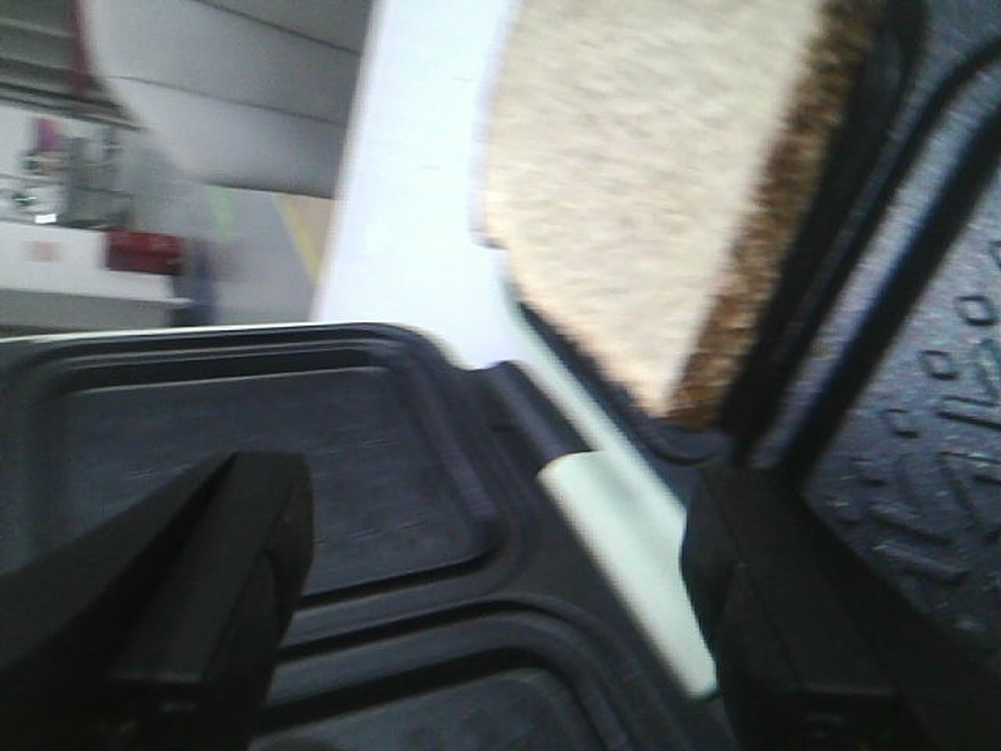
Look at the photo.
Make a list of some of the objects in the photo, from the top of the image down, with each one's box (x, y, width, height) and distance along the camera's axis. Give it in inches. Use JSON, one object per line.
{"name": "beige sponge", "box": [485, 0, 388, 421], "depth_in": 8.2}
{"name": "black plastic case", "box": [0, 325, 732, 426], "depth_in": 7.4}

